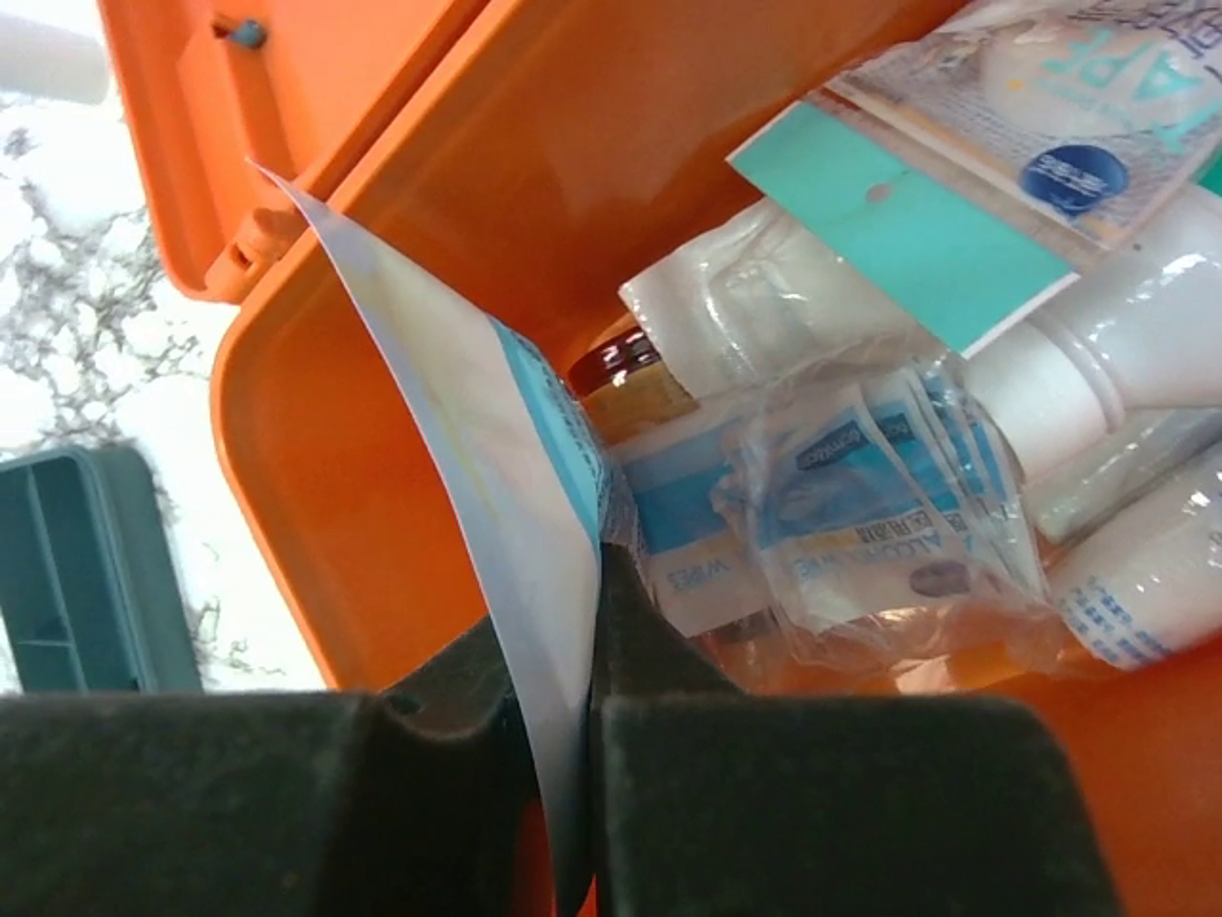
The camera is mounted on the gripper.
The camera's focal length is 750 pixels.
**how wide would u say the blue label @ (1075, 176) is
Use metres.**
0.012 m

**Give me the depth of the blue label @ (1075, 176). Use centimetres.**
It's 11.6 cm away.

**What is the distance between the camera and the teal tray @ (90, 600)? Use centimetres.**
Depth: 42.6 cm.

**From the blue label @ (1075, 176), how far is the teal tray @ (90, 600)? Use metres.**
Around 0.502 m, point to point.

